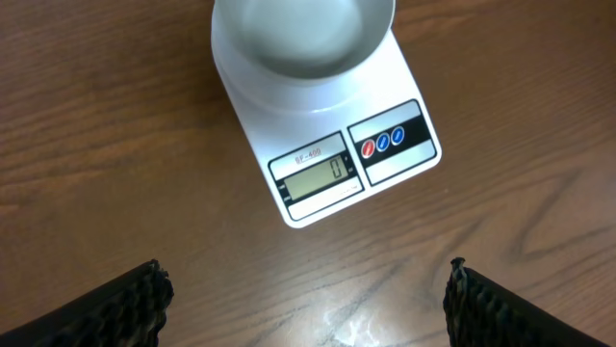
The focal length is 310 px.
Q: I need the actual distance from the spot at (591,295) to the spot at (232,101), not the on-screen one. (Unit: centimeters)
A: 37.7 centimeters
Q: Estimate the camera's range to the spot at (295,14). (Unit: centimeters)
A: 24.6 centimeters
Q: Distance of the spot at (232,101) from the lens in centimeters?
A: 25.5 centimeters
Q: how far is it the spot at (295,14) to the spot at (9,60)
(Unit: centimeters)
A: 24.9 centimeters
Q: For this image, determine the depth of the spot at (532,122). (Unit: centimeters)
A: 30.3 centimeters
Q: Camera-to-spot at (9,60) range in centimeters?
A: 26.6 centimeters
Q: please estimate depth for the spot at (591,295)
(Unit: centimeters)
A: 29.6 centimeters
